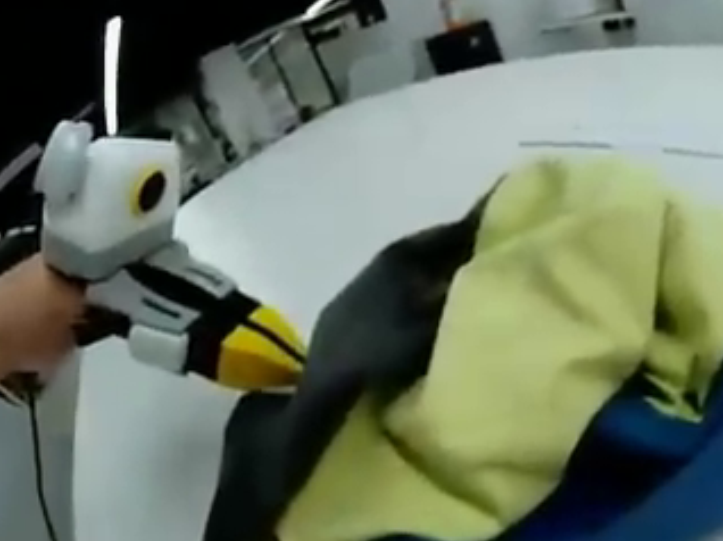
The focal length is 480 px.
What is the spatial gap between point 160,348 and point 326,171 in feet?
2.097

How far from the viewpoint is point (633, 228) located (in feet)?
0.517

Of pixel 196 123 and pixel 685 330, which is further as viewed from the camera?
pixel 196 123

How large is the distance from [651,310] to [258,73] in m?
5.960

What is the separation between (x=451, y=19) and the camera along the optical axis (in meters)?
2.709

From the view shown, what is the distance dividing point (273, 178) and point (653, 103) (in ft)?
2.656

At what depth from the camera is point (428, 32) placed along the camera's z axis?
3.052 meters

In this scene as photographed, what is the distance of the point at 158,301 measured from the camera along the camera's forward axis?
0.250 meters

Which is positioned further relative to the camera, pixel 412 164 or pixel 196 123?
pixel 196 123

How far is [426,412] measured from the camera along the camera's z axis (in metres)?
0.155

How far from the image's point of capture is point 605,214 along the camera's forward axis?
0.537ft

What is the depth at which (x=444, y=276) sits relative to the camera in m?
0.245

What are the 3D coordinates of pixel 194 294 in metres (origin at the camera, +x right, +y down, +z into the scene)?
(-0.099, 0.010, 0.274)

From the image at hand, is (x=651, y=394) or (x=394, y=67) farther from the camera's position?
(x=394, y=67)

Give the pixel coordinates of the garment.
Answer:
(549,364)

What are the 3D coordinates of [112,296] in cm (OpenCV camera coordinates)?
(-13.9, 0.6, 24.2)

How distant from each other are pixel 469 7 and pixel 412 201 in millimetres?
2755

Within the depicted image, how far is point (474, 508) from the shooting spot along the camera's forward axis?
134 millimetres
